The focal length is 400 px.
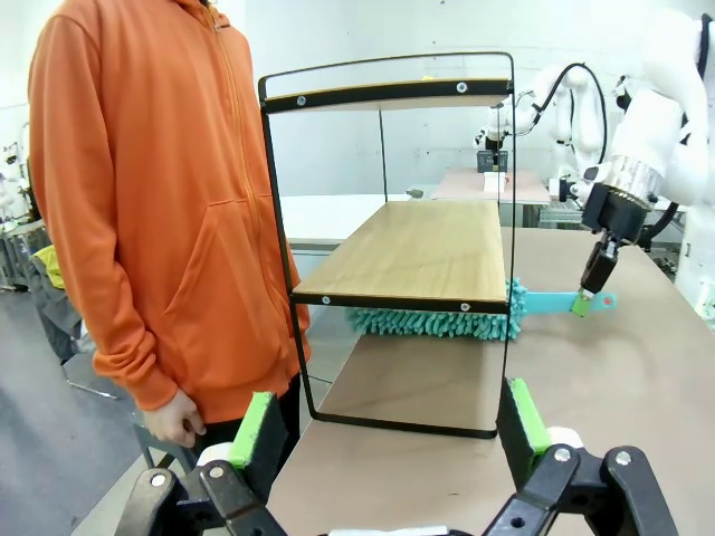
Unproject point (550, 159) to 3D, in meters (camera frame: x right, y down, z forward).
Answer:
(1.553, -1.089, 3.045)

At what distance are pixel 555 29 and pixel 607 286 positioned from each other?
313.8 cm

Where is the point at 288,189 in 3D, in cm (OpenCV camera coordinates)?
(-44.8, -57.3, 225.9)

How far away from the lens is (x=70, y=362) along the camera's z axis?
2082 millimetres

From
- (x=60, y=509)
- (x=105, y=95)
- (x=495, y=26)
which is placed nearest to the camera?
(x=105, y=95)

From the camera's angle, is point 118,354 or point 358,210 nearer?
point 118,354

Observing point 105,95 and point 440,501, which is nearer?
point 440,501

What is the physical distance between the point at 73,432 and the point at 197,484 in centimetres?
209.6

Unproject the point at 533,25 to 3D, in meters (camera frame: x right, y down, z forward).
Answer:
(1.413, -2.221, 2.691)

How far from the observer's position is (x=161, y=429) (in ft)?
1.765

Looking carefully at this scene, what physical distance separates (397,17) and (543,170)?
185.5cm

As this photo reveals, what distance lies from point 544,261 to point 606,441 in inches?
20.89

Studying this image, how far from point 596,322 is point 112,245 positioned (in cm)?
72.5

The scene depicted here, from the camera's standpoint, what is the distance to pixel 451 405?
45.0 cm

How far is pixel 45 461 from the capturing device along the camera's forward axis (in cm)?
131.0

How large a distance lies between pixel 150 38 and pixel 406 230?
44.3 centimetres

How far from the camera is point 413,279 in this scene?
0.382 meters

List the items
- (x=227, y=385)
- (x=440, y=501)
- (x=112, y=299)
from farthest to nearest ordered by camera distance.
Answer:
(x=227, y=385) > (x=112, y=299) > (x=440, y=501)

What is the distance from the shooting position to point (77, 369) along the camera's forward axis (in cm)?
200.6

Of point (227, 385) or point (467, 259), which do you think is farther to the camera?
point (227, 385)

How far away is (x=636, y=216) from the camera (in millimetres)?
437

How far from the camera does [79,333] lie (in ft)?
5.234

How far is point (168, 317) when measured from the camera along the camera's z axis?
1.701 feet
